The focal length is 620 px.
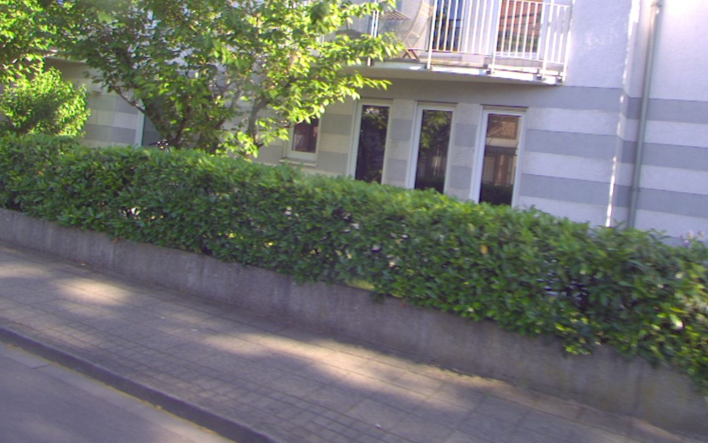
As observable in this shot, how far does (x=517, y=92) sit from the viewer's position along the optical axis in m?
8.53

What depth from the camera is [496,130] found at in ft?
28.8

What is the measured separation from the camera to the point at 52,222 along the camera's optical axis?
22.7 ft

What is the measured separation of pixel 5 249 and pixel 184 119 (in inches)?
107

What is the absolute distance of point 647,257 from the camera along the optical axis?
4.16m

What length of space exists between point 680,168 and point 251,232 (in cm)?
602

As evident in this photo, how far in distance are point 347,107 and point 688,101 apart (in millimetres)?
5003

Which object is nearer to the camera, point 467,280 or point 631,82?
point 467,280

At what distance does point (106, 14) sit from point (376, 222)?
437 cm

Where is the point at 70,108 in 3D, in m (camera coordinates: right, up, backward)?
(-5.32, 2.05, -11.77)

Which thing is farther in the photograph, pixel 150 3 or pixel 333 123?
pixel 333 123

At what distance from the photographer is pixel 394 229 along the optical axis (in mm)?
4830

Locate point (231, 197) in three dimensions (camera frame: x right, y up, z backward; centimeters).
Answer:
(-109, 21, -560)

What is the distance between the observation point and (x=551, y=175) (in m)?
8.37

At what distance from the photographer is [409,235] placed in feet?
15.7

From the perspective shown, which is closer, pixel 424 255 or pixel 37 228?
pixel 424 255

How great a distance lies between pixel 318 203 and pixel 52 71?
10.9 meters

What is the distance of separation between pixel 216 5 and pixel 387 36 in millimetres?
2504

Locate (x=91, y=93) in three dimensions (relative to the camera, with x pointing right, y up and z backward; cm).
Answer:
(-541, 257, -1292)

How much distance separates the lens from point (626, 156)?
854 cm

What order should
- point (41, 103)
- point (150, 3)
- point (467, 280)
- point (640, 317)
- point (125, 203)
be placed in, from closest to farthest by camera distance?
point (467, 280), point (640, 317), point (125, 203), point (150, 3), point (41, 103)

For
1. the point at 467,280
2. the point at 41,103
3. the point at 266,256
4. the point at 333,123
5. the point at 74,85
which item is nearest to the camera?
the point at 467,280

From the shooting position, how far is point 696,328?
393 centimetres
